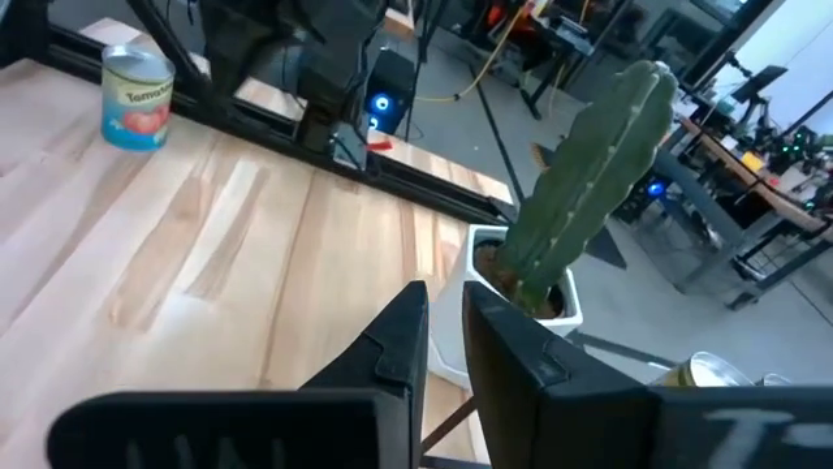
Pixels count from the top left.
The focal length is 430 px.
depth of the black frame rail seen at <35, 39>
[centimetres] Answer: About 51 cm from the camera.
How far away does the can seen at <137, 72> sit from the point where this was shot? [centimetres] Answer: Around 45 cm.
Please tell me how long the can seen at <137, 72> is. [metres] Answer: It measures roughly 0.11 m.
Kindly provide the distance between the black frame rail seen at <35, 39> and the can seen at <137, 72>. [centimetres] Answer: Approximately 19 cm.
